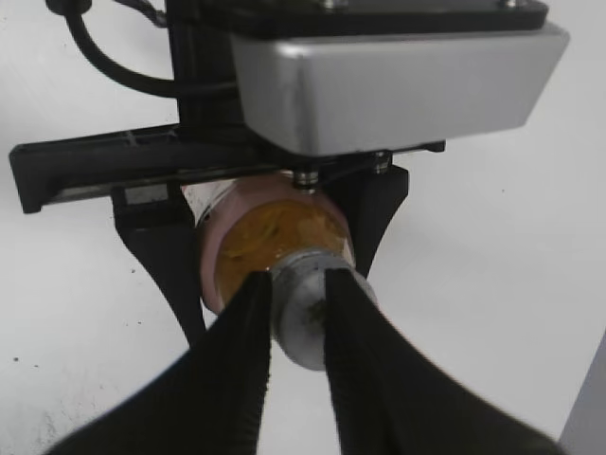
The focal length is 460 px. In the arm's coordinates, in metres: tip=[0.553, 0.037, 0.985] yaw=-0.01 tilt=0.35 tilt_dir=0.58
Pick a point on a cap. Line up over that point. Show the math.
Cap: pixel (304, 318)
Where the gripper would land: (300, 307)
Gap right in the picture ≈ -0.002 m
Gap up in the picture ≈ 0.002 m
Picture right, in the arm's axes = (cos(yaw), sin(yaw)) = (cos(-0.01), sin(-0.01)) = (1.000, -0.010)
Picture up, in the arm's axes = (-sin(yaw), cos(yaw)) = (0.010, 1.000)
Move = gap right × picture right + gap up × picture up = -0.002 × (1.000, -0.010) + 0.002 × (0.010, 1.000) = (-0.002, 0.002) m
Target = tip + move = (0.553, 0.037) + (-0.002, 0.002) = (0.551, 0.039) m
Length of the move = √((-0.002)² + 0.002²) = 0.003 m
Lined up before moving (within 0.02 m)? 0.003 < 0.02, so yes
